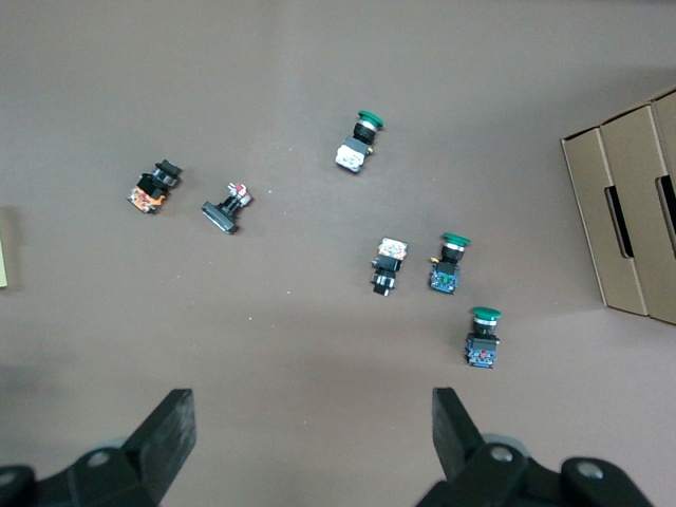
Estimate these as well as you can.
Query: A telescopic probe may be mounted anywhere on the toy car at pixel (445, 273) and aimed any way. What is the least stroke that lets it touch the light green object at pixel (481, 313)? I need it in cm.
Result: 3.6 centimeters
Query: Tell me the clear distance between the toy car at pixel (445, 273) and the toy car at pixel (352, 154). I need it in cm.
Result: 14.3 centimeters
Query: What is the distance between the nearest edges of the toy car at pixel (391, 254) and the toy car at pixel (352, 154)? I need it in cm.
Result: 9.4 centimeters
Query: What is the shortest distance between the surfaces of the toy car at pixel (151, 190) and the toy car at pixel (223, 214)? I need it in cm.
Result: 5.5 centimeters
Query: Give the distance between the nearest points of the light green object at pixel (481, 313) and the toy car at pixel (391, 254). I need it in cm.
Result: 10.7 centimeters
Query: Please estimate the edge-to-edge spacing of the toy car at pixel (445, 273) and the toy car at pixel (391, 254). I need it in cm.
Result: 3.7 centimeters
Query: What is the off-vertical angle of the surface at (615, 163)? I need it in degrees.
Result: 2°
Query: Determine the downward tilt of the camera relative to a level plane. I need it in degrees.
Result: 86°
